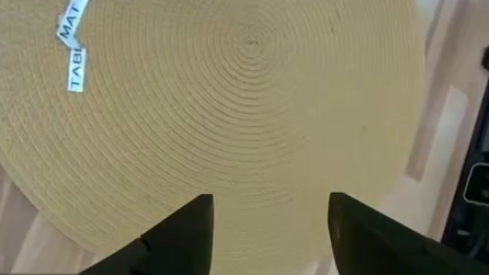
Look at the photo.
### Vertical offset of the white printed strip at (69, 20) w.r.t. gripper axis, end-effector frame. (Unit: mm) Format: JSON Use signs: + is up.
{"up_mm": 56}

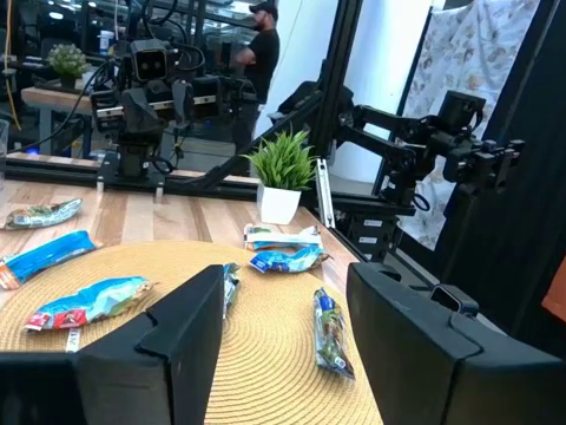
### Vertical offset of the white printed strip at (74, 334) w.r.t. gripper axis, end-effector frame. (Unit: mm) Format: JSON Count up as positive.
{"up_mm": -157}

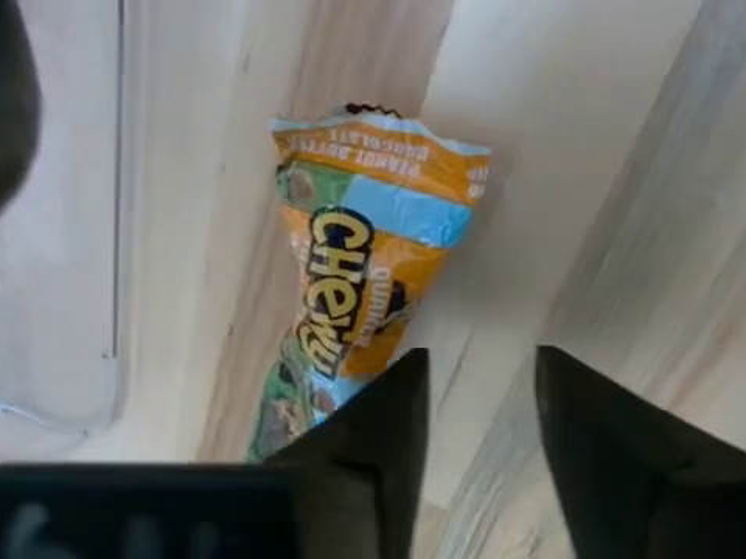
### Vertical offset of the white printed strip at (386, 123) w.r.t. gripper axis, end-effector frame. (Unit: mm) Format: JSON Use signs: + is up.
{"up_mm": 52}

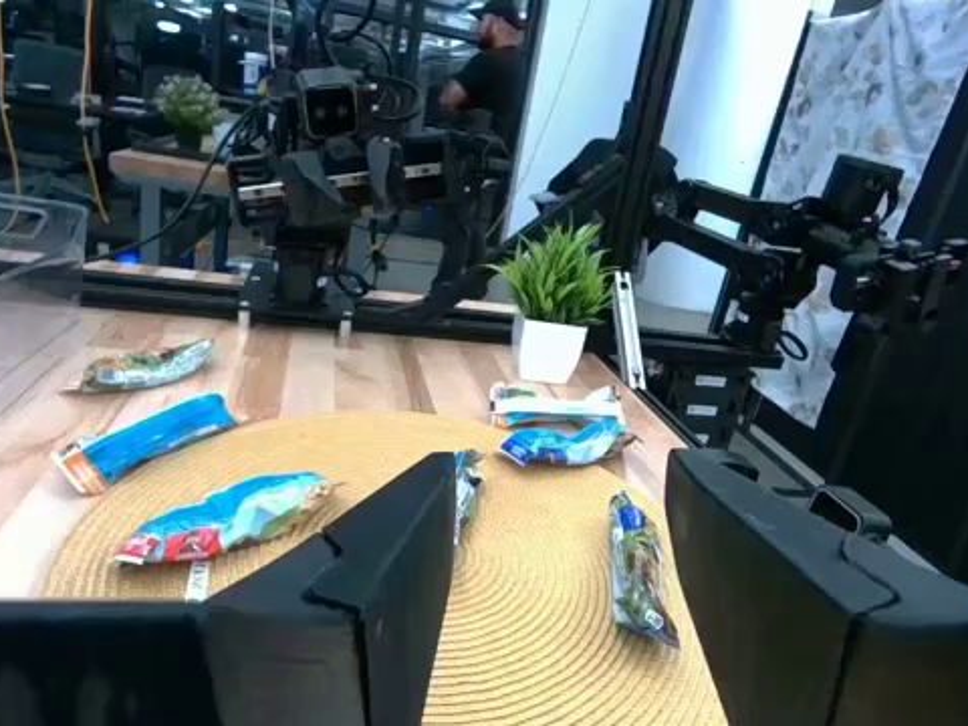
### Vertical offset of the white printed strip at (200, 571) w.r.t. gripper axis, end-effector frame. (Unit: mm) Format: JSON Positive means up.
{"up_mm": -157}

